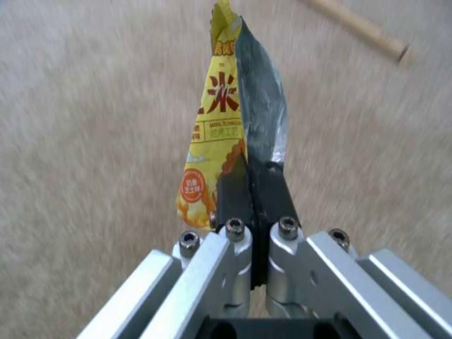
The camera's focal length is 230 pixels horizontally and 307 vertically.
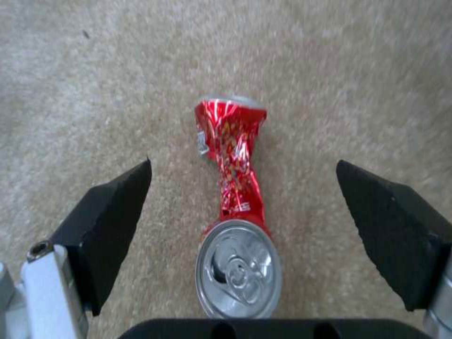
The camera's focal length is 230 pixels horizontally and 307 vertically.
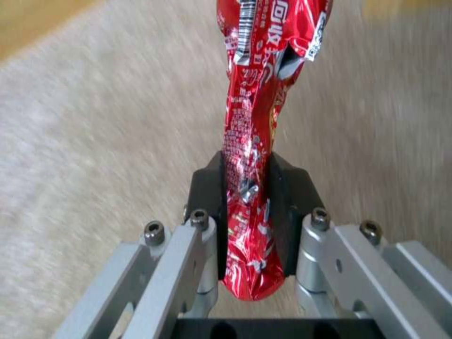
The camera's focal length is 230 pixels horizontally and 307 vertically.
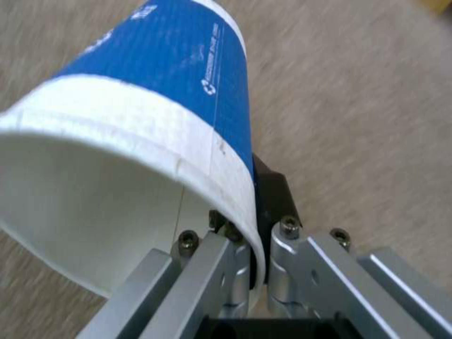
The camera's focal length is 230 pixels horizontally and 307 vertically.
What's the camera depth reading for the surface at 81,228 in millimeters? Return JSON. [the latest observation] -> {"estimate_mm": 137}
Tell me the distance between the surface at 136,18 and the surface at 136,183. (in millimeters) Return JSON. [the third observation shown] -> {"estimate_mm": 278}
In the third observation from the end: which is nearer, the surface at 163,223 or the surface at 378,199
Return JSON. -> {"estimate": "surface at 378,199"}
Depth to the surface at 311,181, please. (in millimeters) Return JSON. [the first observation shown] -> {"estimate_mm": 279}
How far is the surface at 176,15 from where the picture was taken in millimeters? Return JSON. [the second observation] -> {"estimate_mm": 243}
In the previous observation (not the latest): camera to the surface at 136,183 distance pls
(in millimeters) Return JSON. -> {"estimate_mm": 275}
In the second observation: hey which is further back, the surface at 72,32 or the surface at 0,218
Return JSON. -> {"estimate": "surface at 72,32"}
